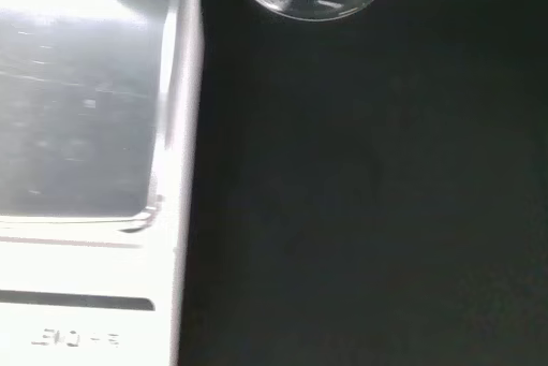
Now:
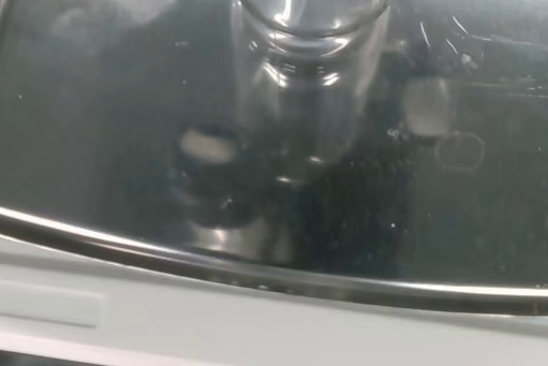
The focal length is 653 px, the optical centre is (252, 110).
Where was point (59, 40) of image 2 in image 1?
out of view
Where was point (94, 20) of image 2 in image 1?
out of view
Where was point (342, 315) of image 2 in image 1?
[13, 244]
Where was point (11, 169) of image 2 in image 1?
out of view
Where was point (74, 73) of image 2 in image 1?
out of view
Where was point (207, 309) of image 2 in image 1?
out of view
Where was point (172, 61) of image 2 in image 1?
out of view
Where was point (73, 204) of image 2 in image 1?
out of view
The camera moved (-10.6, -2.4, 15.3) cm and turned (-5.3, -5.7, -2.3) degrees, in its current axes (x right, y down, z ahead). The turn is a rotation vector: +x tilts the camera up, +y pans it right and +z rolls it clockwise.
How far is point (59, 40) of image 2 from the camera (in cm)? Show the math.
Match in image 1: out of view, so can't triangulate
Depth ≈ 18.7 cm
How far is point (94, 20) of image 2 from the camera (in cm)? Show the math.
Match in image 1: out of view, so can't triangulate
Depth ≈ 18.9 cm
